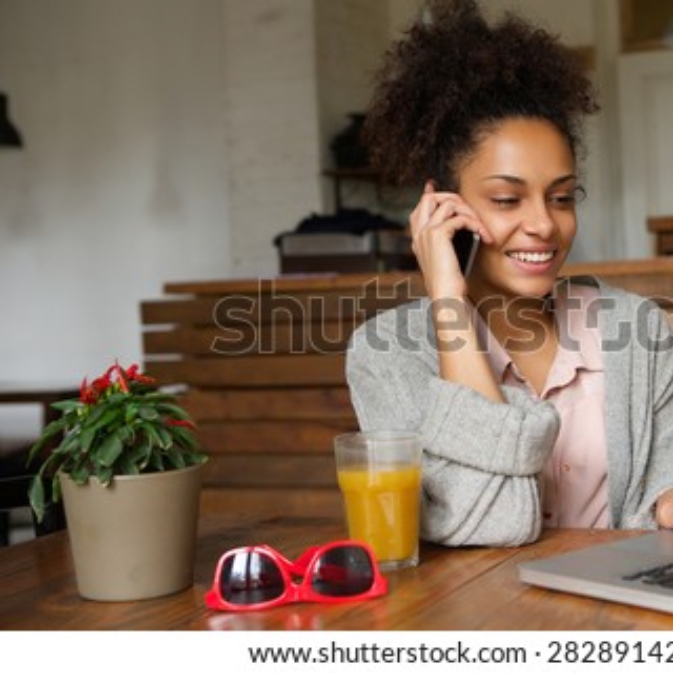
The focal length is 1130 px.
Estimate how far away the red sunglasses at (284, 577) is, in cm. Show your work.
Endpoints: (206, 593), (386, 580)
Real span: about 16.5 cm
Apparent span = sqrt((386 - 206)^2 + (593 - 580)^2) = 180 px
Depth = focal length * real span / apparent span = 1130 * 16.5 / 180 = 103.6 cm
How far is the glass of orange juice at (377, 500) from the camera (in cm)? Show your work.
Endpoints: (377, 431), (382, 569)
Real span: about 14.2 cm
Apparent span = sqrt((382 - 377)^2 + (569 - 431)^2) = 138 px
Depth = focal length * real span / apparent span = 1130 * 14.2 / 138 = 116.3 cm
